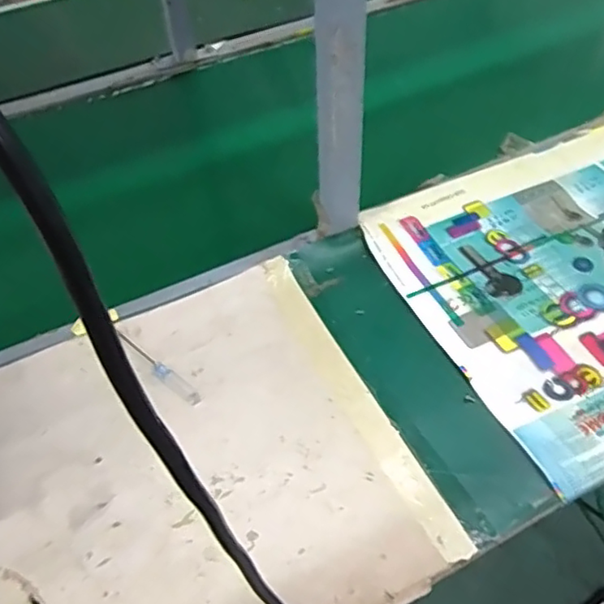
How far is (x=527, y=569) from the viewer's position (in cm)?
108.3

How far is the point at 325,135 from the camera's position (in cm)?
53.7

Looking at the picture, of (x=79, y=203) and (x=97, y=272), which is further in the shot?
(x=97, y=272)

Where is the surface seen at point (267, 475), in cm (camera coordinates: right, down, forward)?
(-2.7, 13.5, 46.6)

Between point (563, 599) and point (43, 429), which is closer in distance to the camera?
point (43, 429)

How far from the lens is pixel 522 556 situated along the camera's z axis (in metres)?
1.092

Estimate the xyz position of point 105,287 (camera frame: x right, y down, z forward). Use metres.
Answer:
(-0.288, -0.021, 0.880)

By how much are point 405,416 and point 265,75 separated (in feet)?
2.144

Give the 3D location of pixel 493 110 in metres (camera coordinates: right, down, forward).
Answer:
(0.279, -0.280, 0.872)

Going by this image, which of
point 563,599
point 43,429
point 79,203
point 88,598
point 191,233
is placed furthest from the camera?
point 563,599

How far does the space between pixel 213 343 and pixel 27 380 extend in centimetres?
16.6

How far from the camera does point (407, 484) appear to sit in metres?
0.455

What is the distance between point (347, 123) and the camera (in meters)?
0.525

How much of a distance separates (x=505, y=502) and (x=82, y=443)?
33.9cm

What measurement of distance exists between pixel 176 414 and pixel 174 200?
47.4 centimetres

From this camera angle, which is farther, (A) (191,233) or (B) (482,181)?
(A) (191,233)

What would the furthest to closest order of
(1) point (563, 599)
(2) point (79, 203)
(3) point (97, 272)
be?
(1) point (563, 599)
(3) point (97, 272)
(2) point (79, 203)

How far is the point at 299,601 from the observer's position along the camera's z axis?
15.82 inches

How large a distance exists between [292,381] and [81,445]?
184 mm

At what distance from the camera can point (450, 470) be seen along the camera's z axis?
1.503 ft

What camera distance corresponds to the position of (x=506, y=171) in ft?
2.304

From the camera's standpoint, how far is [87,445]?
498 mm

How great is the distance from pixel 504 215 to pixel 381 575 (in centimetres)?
40.0
